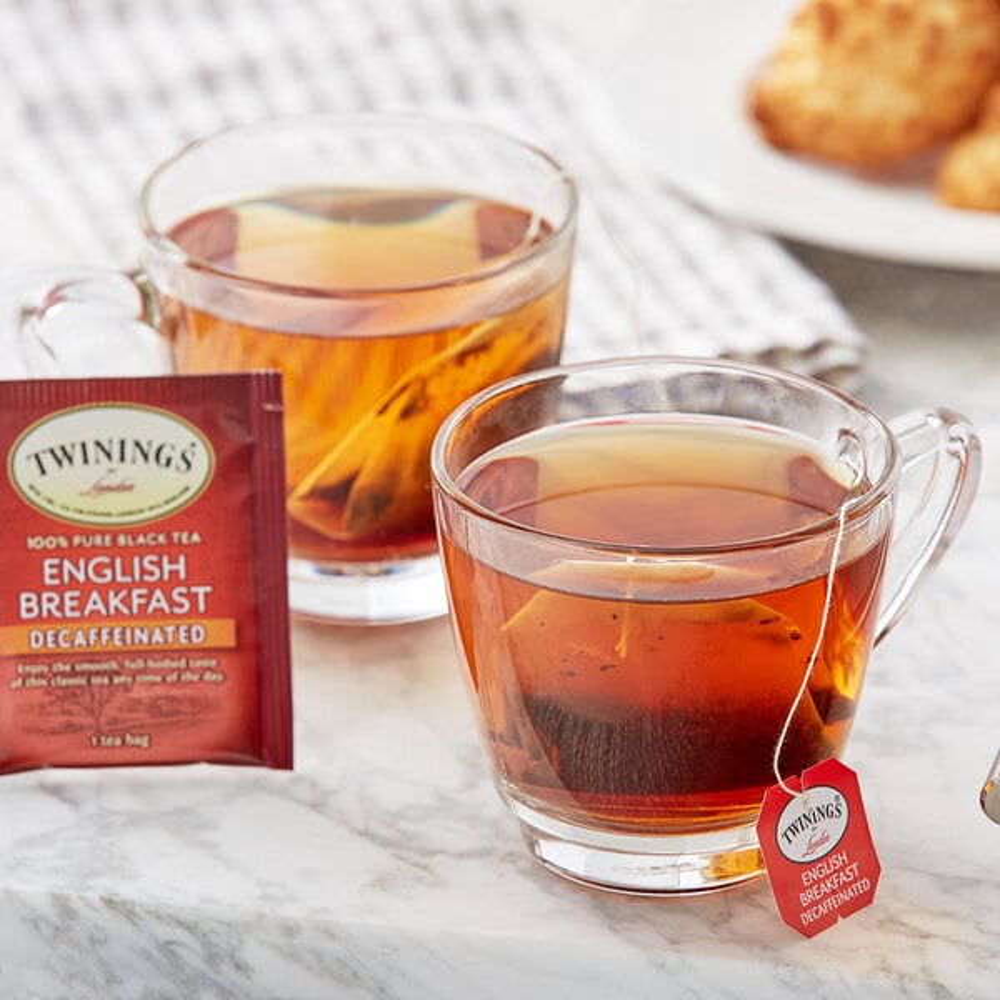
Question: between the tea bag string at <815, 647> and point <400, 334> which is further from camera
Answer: point <400, 334>

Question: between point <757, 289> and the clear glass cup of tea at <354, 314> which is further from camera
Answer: point <757, 289>

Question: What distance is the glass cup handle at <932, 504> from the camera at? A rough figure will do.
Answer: approx. 61 centimeters

